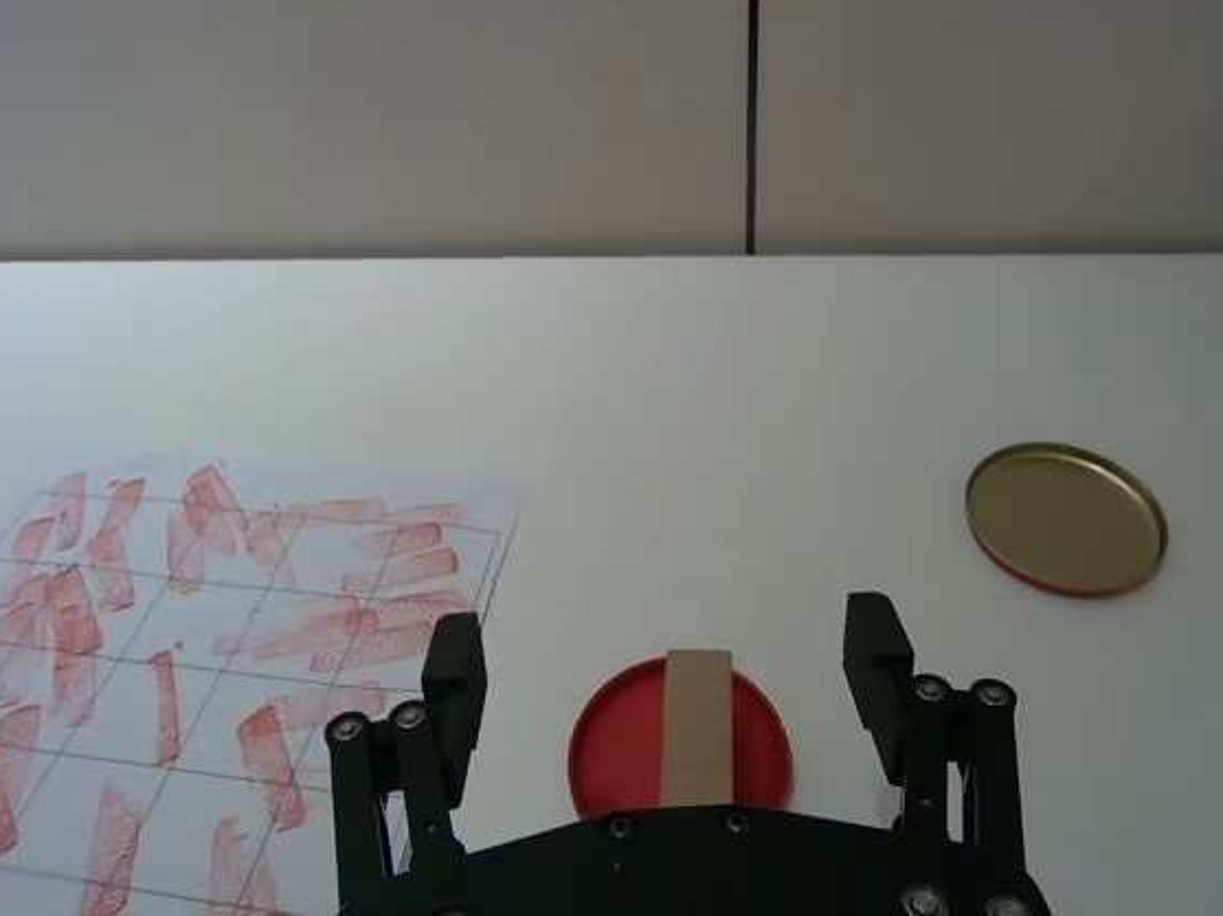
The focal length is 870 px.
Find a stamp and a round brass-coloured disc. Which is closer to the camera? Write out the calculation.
Stamp: at (699, 725), depth ≈ 21.9 cm
Round brass-coloured disc: at (1066, 517), depth ≈ 30.6 cm
Depths: 21.9 < 30.6
Closer to the camera: stamp
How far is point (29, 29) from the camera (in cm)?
38.2
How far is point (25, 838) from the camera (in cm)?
24.9
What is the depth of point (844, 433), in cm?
34.5
